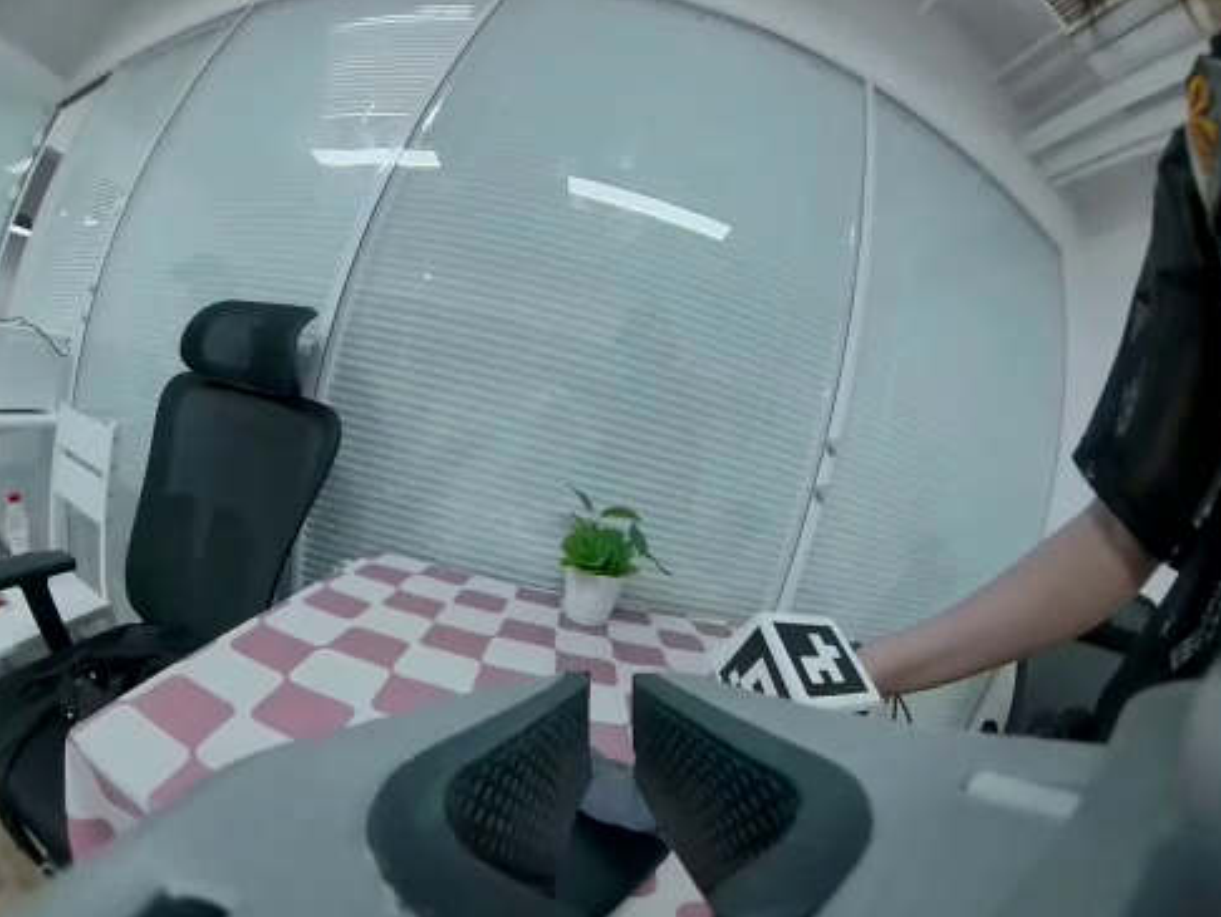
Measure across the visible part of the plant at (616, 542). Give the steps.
Real size ~ 12.2 cm
Edges: (613, 575), (620, 507)
Size in pixels = sqrt((620 - 613)**2 + (575 - 507)**2) = 68 px
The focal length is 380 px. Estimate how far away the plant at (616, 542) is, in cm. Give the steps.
Distance = focal length * real size / size in pixels = 380 * 12.2 / 68 = 68.2 cm
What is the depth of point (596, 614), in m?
0.627
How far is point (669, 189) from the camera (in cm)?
70.1
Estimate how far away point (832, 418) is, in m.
0.779
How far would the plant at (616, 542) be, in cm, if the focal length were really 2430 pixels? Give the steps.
Distance = focal length * real size / size in pixels = 2430 * 12.2 / 68 = 436.0 cm
